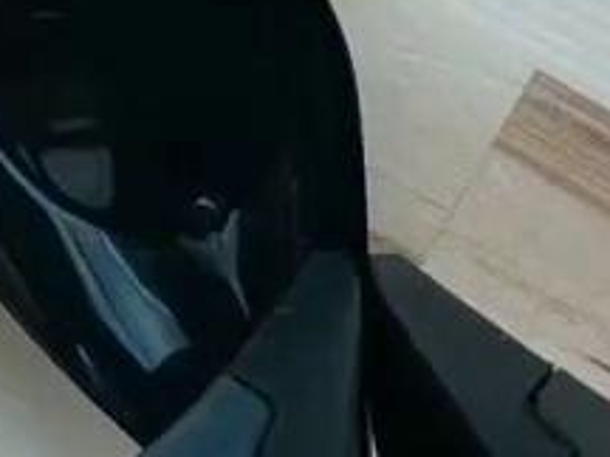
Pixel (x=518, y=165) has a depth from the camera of 12.5 cm.
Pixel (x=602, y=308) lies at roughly 13.2 cm from the camera.
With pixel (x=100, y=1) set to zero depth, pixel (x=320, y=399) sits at -3.9 cm.
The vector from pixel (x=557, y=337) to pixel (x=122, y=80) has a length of 7.0 cm.
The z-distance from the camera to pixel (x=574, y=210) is 12.8 cm.
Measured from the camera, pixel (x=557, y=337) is 13.2 cm away.
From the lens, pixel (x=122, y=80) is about 11.2 cm away.
